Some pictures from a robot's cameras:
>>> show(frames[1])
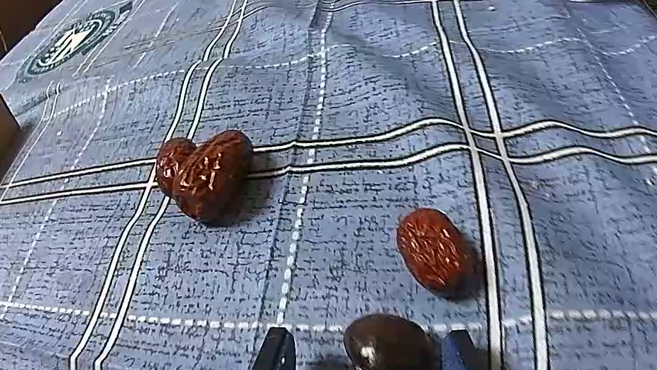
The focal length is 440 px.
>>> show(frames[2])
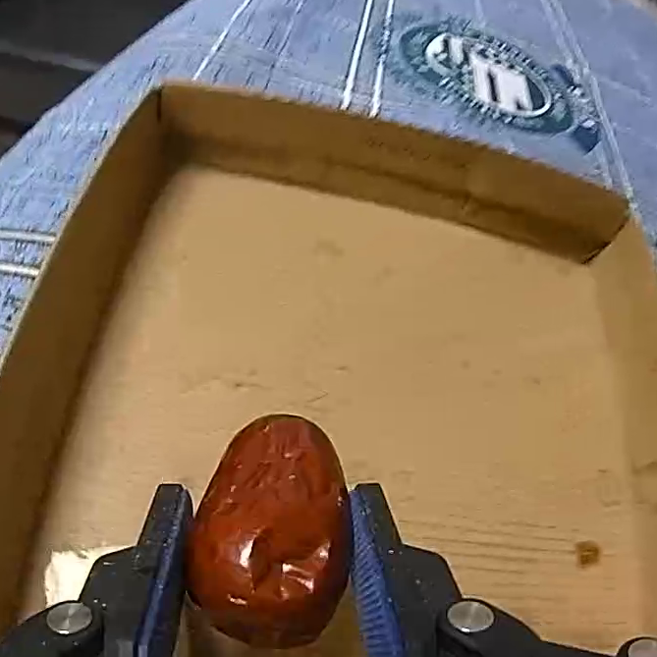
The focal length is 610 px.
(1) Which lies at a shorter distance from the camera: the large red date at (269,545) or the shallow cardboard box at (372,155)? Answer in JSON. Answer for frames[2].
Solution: {"value": "large red date"}
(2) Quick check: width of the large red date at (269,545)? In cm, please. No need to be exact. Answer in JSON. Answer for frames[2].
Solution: {"value_cm": 3}
